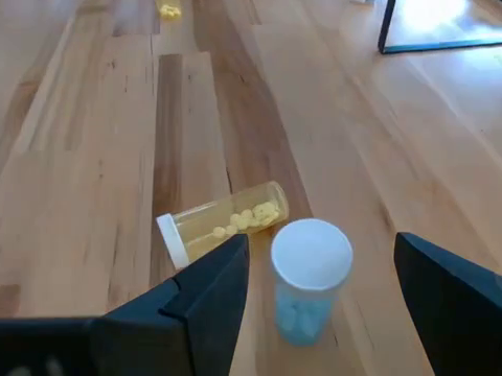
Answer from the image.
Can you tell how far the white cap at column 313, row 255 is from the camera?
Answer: 10.7 cm.
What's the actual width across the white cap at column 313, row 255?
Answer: 2.5 cm.
